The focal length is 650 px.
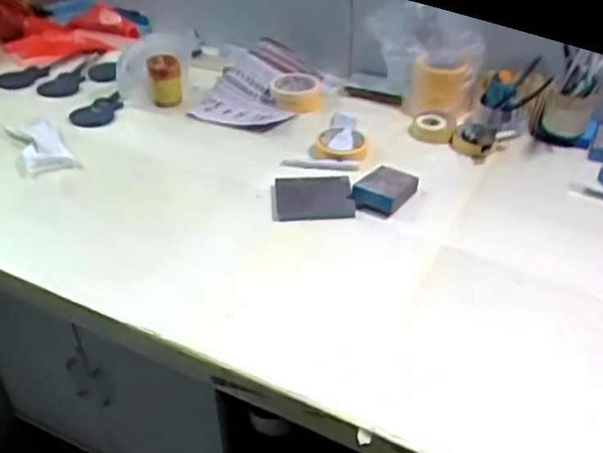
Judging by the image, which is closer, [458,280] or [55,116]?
[458,280]

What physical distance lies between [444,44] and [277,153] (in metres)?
0.360

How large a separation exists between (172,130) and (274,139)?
0.596ft

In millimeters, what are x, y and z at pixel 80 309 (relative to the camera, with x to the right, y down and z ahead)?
(-290, 109, 873)

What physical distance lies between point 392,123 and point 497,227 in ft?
0.821

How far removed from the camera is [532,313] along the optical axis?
0.824 metres

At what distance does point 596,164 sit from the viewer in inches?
40.43

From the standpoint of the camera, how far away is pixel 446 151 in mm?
1041

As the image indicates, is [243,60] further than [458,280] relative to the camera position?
Yes

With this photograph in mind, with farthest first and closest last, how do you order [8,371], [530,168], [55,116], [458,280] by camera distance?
[8,371] → [55,116] → [530,168] → [458,280]

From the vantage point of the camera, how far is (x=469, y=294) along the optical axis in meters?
0.845

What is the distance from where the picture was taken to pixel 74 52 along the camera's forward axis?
4.228ft

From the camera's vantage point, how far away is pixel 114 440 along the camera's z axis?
52.91 inches

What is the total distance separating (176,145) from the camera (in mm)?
1070

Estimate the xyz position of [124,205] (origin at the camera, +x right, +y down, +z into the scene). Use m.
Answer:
(-0.276, -0.033, 1.035)

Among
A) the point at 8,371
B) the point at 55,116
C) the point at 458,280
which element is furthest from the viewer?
the point at 8,371

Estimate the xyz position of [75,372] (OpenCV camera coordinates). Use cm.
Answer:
(-42.7, 27.6, 125.7)

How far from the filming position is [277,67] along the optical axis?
3.463 ft

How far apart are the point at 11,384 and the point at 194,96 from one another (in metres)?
0.714

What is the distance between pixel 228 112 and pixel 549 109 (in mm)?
537

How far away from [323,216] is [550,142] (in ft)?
1.417

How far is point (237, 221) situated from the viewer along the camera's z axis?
3.419 feet

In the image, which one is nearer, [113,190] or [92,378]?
[113,190]
